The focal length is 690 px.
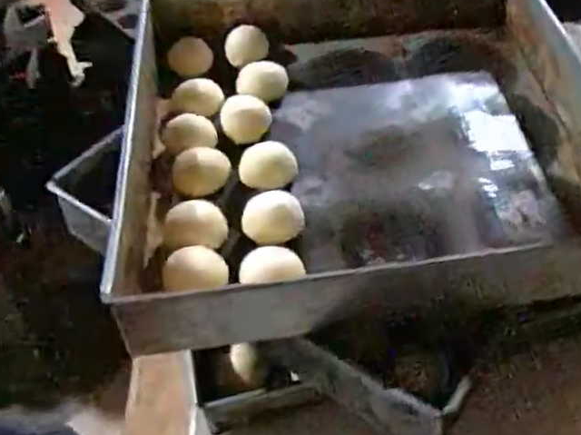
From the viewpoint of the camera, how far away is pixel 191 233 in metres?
0.566

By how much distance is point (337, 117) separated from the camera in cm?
69.3

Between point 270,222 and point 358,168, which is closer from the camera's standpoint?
point 270,222

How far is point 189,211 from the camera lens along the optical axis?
56.9cm

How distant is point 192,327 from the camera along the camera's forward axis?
1.603 ft

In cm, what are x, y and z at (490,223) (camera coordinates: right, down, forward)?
(17.1, 0.5, 58.0)

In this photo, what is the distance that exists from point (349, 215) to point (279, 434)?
0.627 ft

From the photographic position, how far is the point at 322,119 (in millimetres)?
691

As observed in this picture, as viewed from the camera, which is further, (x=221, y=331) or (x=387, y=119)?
(x=387, y=119)

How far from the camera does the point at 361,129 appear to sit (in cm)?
67.8

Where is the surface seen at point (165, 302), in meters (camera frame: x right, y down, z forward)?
(-0.080, 0.054, 0.471)

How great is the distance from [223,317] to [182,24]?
46.2cm

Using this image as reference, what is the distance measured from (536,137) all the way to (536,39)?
0.138 metres

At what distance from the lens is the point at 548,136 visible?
25.11 inches

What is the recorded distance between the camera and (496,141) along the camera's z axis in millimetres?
641

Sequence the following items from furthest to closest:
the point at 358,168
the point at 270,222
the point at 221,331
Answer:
the point at 358,168 > the point at 270,222 > the point at 221,331

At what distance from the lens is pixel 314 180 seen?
0.638m

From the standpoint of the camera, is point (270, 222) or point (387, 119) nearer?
point (270, 222)

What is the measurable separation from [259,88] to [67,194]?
0.672ft

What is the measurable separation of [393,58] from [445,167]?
7.23 inches

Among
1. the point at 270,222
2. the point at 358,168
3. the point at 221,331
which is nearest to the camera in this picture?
the point at 221,331

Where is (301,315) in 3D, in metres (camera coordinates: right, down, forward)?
(0.009, 0.067, 0.493)

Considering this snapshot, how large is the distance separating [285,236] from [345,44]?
281mm
